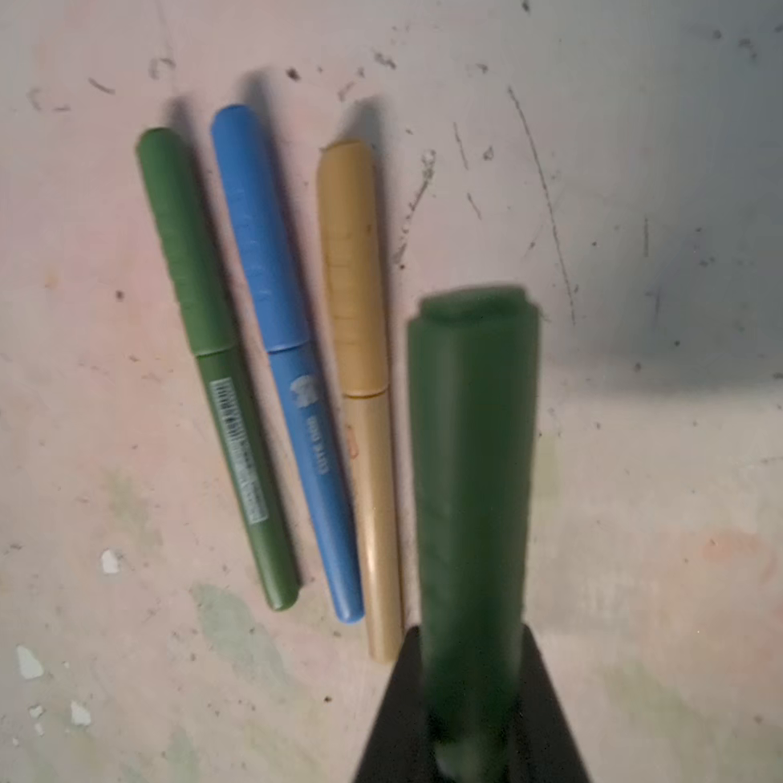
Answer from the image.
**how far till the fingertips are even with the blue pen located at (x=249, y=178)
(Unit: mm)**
Only counting the approach direction, the blue pen located at (x=249, y=178) is forward of the fingertip plane by 80 millimeters.

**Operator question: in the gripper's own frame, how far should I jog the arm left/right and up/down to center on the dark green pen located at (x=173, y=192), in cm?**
Aligning the claw with the dark green pen located at (x=173, y=192) in the gripper frame takes 8.0 centimeters to the left and 5.5 centimeters up.

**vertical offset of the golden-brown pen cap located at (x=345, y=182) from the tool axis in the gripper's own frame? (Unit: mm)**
In the gripper's frame, the vertical correction needed to align with the golden-brown pen cap located at (x=345, y=182) is 61 millimeters up.

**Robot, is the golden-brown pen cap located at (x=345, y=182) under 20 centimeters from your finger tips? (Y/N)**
Y.

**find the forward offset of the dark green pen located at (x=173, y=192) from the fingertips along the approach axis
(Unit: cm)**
Along the tool axis, the dark green pen located at (x=173, y=192) sits beyond the tool tip by 8.9 centimeters.

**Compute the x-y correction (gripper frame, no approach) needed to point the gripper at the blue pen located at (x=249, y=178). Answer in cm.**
The sideways and vertical offset from the gripper's axis to the blue pen located at (x=249, y=178) is 5.5 centimeters to the left and 6.0 centimeters up.

